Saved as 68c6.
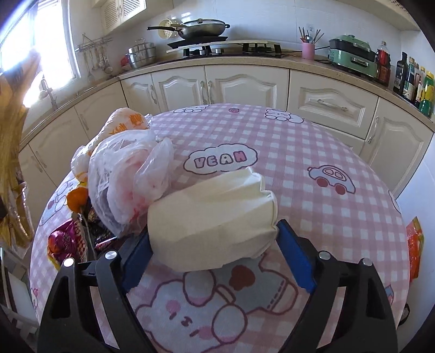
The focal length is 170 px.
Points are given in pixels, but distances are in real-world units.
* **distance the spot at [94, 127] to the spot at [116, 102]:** 263 millimetres
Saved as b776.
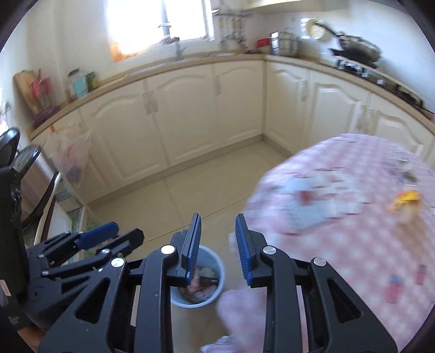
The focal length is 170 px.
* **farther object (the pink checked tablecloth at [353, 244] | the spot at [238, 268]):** The spot at [238, 268]
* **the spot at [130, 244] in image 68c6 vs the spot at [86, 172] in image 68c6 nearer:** The spot at [130, 244] in image 68c6
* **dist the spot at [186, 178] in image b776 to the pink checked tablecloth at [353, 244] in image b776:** 1184 millimetres
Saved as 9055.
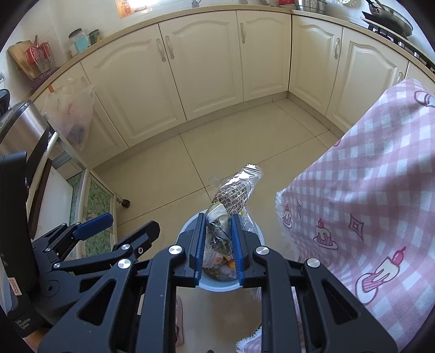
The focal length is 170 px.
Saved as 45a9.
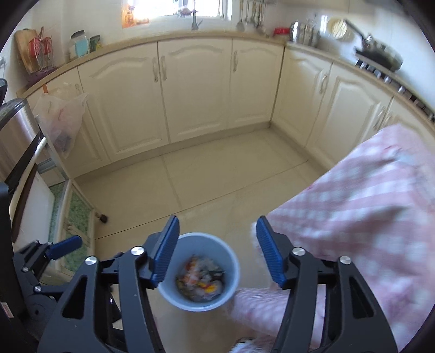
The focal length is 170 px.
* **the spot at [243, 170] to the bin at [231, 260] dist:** 675 millimetres
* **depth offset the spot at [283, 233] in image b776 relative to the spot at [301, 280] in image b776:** 71 millimetres
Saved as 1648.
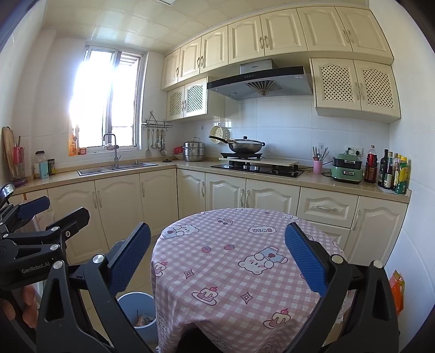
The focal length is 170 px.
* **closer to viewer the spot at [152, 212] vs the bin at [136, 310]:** The bin at [136, 310]
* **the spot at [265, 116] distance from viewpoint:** 1632 millimetres
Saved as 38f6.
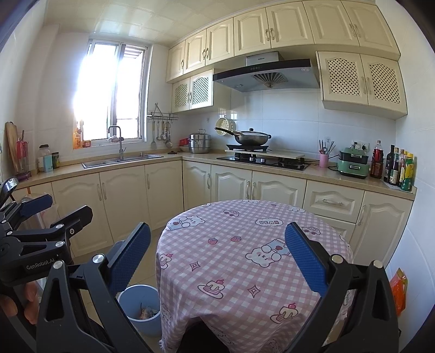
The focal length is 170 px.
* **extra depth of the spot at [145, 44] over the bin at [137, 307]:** 978 millimetres
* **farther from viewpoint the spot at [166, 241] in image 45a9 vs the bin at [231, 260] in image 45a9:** The bin at [231, 260] in image 45a9
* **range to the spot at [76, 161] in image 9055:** 529 millimetres
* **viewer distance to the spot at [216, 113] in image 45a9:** 1073 millimetres
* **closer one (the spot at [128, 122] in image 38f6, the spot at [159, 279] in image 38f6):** The spot at [159, 279] in image 38f6
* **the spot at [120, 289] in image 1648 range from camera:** 66 millimetres
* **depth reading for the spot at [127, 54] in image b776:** 988 millimetres
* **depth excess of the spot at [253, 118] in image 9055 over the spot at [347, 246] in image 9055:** 972 millimetres
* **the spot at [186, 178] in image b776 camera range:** 1236 millimetres
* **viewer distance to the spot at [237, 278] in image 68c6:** 115 millimetres
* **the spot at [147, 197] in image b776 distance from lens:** 1127 millimetres
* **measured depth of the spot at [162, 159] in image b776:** 1159 millimetres
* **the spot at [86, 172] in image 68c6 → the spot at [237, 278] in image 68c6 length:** 195 millimetres
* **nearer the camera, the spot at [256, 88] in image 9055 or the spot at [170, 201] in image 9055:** The spot at [170, 201] in image 9055
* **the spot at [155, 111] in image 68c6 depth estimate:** 1076 millimetres
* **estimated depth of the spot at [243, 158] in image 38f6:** 1500 millimetres
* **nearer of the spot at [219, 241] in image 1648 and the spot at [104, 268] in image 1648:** The spot at [104, 268] in image 1648
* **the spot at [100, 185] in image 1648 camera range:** 1104 millimetres
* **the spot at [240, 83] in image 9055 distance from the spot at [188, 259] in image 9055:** 1134 millimetres
